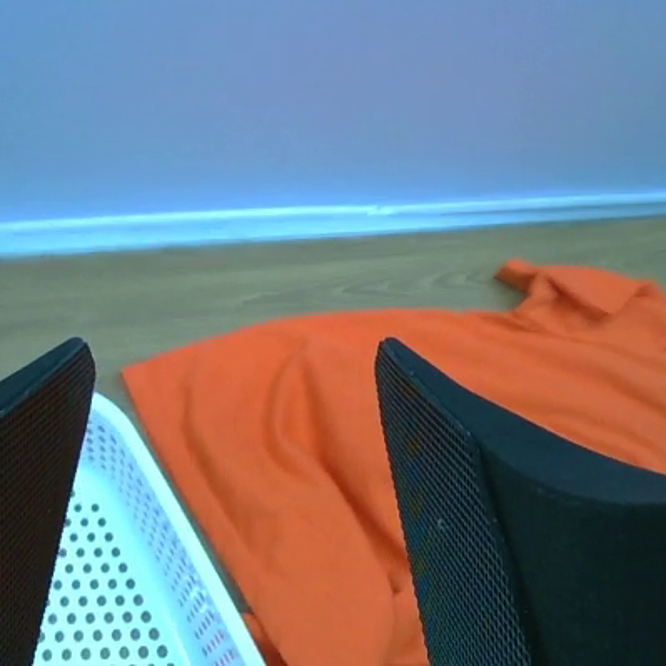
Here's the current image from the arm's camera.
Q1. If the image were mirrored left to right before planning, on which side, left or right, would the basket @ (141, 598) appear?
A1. right

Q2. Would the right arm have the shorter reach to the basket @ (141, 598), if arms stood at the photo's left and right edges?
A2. no

